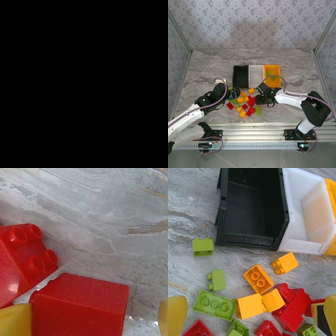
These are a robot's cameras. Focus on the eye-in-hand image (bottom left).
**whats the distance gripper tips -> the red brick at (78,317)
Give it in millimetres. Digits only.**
12

